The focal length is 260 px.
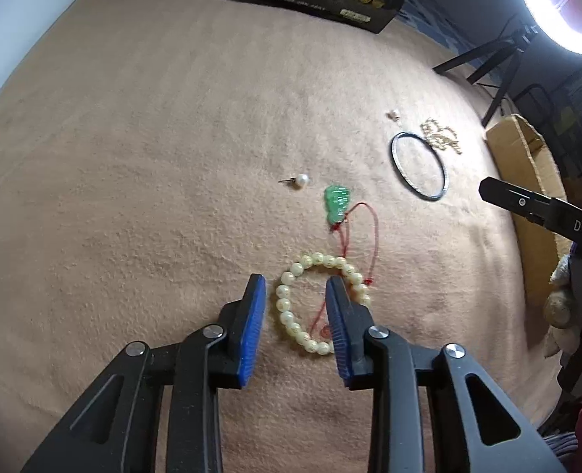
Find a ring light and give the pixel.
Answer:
(574, 2)

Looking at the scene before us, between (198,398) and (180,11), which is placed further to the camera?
(180,11)

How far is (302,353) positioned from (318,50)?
0.905 feet

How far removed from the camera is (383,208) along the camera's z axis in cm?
18.4

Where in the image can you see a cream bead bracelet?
(285, 311)

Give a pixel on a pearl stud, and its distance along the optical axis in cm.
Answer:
[302, 180], 16.6 cm

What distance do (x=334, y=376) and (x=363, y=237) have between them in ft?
0.307

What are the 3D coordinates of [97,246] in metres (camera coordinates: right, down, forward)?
(-0.112, 0.008, 0.120)

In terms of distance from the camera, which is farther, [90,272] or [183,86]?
[183,86]

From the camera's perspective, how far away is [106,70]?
5.68 inches

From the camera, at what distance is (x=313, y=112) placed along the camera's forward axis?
7.50 inches

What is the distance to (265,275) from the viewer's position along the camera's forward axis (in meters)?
0.147

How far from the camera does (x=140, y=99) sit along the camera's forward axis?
14.9 centimetres

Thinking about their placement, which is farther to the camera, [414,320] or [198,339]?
[414,320]

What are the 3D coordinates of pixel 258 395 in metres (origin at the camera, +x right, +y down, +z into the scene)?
(-0.018, 0.091, 0.127)

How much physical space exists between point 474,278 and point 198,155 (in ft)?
0.828

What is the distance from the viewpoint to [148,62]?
0.159 metres

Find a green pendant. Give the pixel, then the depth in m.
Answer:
(337, 203), 0.172 m

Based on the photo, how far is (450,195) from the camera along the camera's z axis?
0.703 feet

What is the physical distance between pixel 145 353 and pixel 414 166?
234 millimetres

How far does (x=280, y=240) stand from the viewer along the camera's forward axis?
0.154 meters
